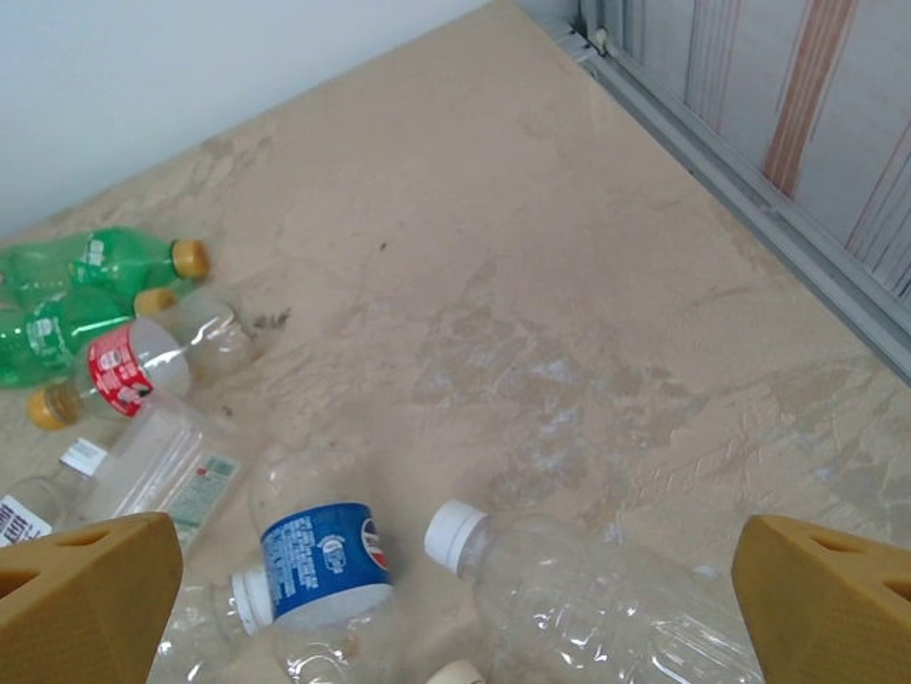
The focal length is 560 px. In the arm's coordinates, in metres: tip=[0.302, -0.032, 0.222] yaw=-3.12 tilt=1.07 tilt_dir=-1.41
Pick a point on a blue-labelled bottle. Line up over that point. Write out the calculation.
Blue-labelled bottle: at (316, 556)
Where the gripper would land: (554, 636)
Error right in the picture ≈ -0.105 m
Error up in the picture ≈ 0.033 m
Picture right, in the arm's axes = (cos(yaw), sin(yaw)) = (cos(-3.12), sin(-3.12)) = (-1.000, -0.022)
Picture up, in the arm's axes = (-sin(yaw), cos(yaw)) = (0.022, -1.000)
Move = error right × picture right + error up × picture up = -0.105 × (-1.000, -0.022) + 0.033 × (0.022, -1.000) = (0.106, -0.031) m
Target = tip + move = (0.302, -0.032) + (0.106, -0.031) = (0.408, -0.063) m
Length of the move = √(0.106² + (-0.031)²) = 0.110 m
Lined up before moving (within 0.02 m)? 0.110 ≥ 0.02, so no
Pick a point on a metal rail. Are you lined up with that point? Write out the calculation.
Metal rail: at (740, 185)
Where the gripper would land: (554, 636)
Error right in the picture ≈ 0.161 m
Error up in the picture ≈ 0.315 m
Picture right, in the arm's axes = (cos(yaw), sin(yaw)) = (cos(-3.12), sin(-3.12)) = (-1.000, -0.022)
Picture up, in the arm's axes = (-sin(yaw), cos(yaw)) = (0.022, -1.000)
Move = error right × picture right + error up × picture up = 0.161 × (-1.000, -0.022) + 0.315 × (0.022, -1.000) = (-0.154, -0.319) m
Target = tip + move = (0.302, -0.032) + (-0.154, -0.319) = (0.148, -0.351) m
Length of the move = √((-0.154)² + (-0.319)²) = 0.354 m
Lined up (within 0.02 m)? 0.354 ≥ 0.02, so no
